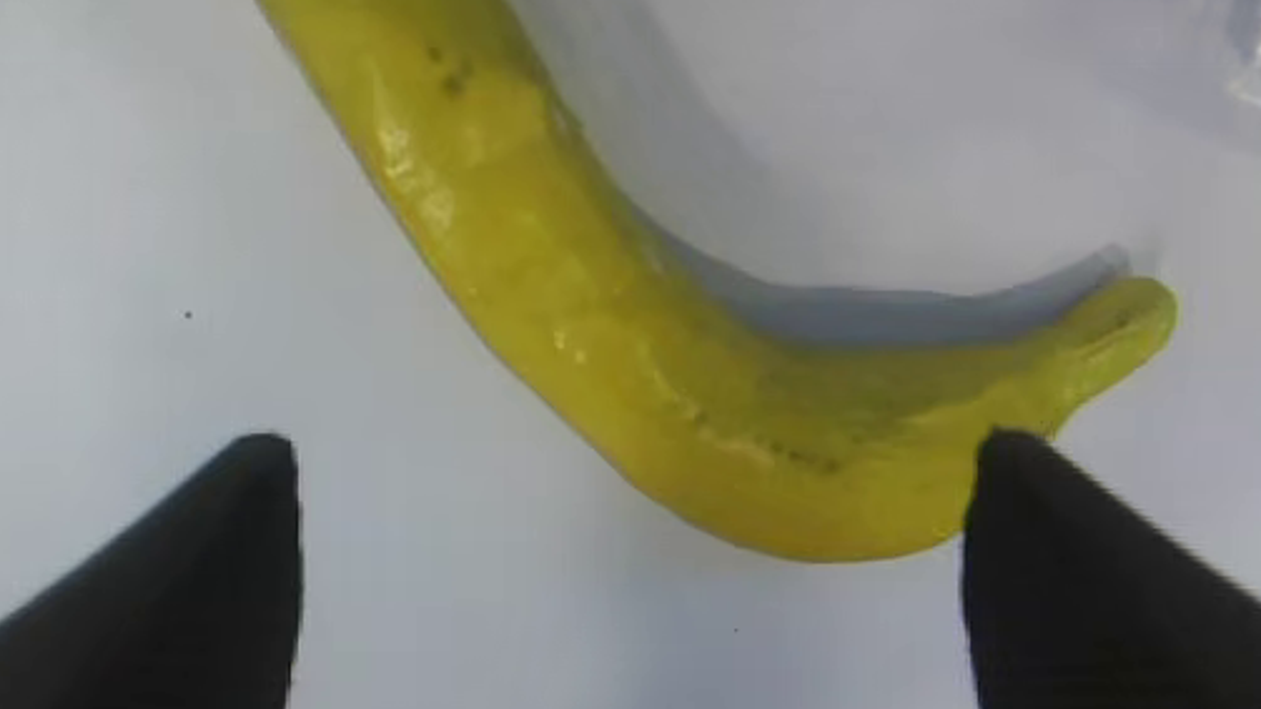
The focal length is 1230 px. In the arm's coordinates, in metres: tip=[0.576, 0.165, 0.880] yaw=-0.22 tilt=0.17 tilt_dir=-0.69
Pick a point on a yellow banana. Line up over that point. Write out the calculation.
Yellow banana: pixel (821, 454)
Where the gripper would land: (559, 214)
Error right in the picture ≈ 0.044 m
Error up in the picture ≈ -0.049 m
Picture right, in the arm's axes = (cos(yaw), sin(yaw)) = (cos(-0.22), sin(-0.22)) = (0.976, -0.218)
Picture up, in the arm's axes = (-sin(yaw), cos(yaw)) = (0.218, 0.976)
Move = error right × picture right + error up × picture up = 0.044 × (0.976, -0.218) + (-0.049) × (0.218, 0.976) = (0.032, -0.057) m
New position = tip + move = (0.576, 0.165) + (0.032, -0.057) = (0.608, 0.108) m
Length of the move = √(0.032² + (-0.057)²) = 0.065 m
Lined up already (within 0.02 m)? 0.065 ≥ 0.02, so no
